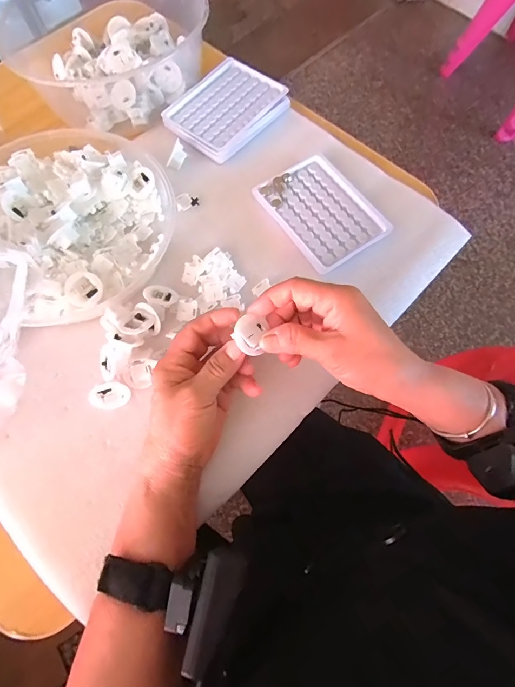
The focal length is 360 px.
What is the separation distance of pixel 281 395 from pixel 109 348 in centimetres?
16.3

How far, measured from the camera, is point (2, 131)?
455mm

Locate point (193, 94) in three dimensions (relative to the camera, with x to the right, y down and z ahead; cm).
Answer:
(-7.8, -30.6, 44.2)

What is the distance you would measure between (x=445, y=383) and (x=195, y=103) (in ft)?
1.388

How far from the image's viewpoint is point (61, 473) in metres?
0.305

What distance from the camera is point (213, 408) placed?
0.922 feet

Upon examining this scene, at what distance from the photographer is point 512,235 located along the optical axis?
4.148 feet

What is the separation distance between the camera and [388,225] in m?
0.382

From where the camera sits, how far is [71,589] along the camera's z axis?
275mm

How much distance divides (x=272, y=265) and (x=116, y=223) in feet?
0.574

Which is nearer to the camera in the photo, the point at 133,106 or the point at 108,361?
the point at 108,361

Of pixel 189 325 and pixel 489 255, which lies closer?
pixel 189 325

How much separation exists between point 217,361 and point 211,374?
1.2 cm

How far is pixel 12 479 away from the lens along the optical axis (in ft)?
0.973

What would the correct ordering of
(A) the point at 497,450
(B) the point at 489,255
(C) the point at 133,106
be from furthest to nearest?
(B) the point at 489,255 → (C) the point at 133,106 → (A) the point at 497,450

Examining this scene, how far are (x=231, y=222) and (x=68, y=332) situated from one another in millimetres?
203

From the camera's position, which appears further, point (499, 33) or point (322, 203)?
point (499, 33)

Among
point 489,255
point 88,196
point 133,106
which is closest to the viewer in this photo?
point 88,196

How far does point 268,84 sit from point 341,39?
60.38 inches

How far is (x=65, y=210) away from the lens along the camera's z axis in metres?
0.353

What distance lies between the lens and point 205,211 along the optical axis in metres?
0.404

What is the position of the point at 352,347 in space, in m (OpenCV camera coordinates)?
(0.066, 0.003, 0.250)

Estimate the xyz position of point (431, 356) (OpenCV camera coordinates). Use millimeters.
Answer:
(532, 40, 1096)
